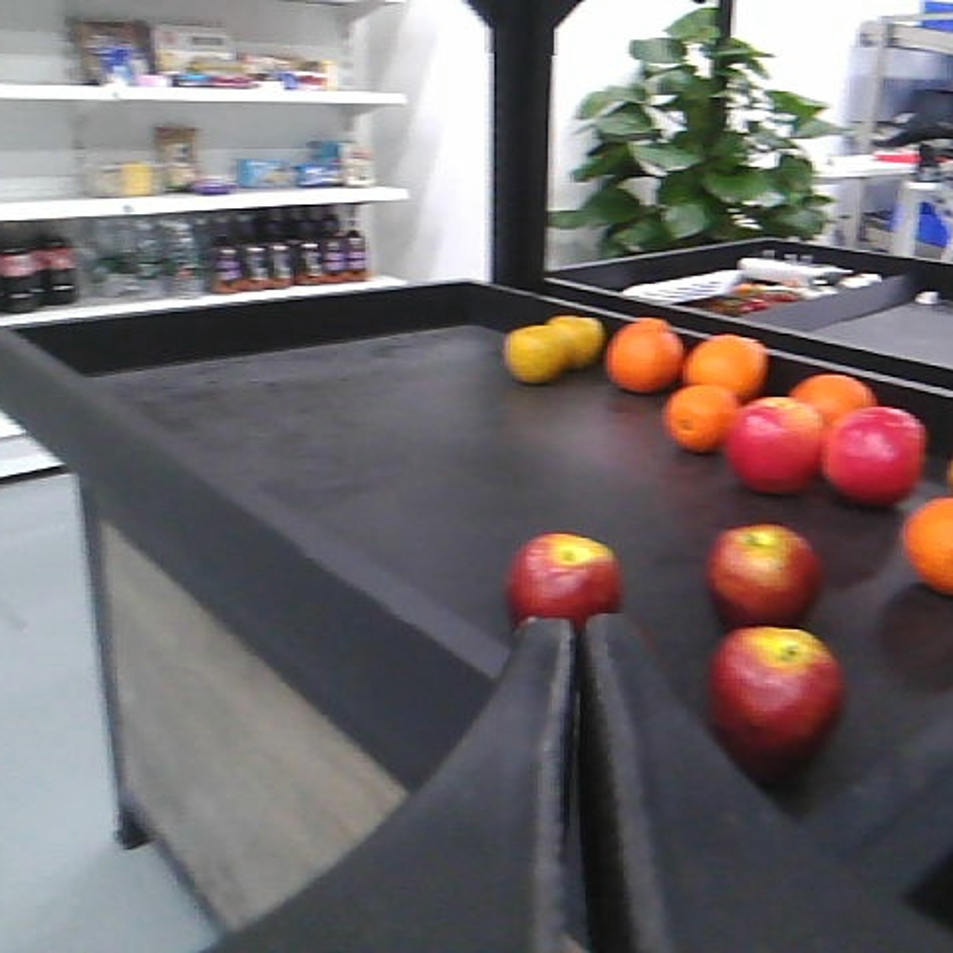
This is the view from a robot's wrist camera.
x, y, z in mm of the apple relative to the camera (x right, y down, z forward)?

(105, 122, 503)

